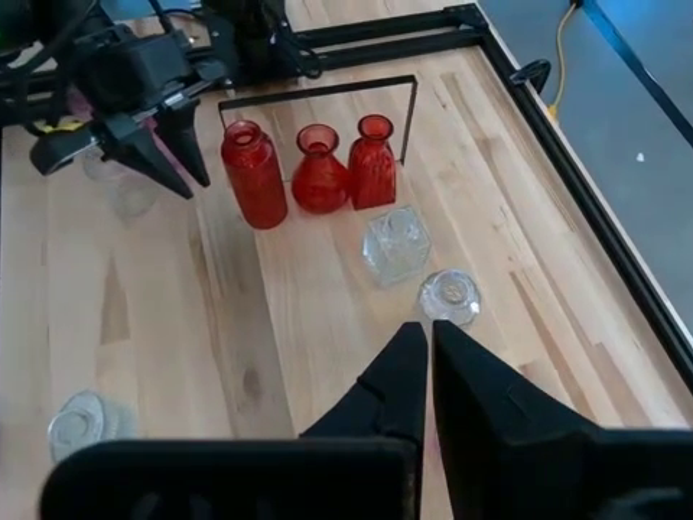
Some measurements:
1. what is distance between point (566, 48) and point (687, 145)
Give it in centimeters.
~68.3 cm.
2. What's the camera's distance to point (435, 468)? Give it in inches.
~17.1 in.
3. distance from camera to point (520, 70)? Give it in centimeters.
~70.6 cm.
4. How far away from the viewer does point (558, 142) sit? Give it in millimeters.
~662 mm.
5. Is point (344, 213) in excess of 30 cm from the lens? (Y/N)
Y.
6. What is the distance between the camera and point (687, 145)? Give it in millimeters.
~1806 mm.
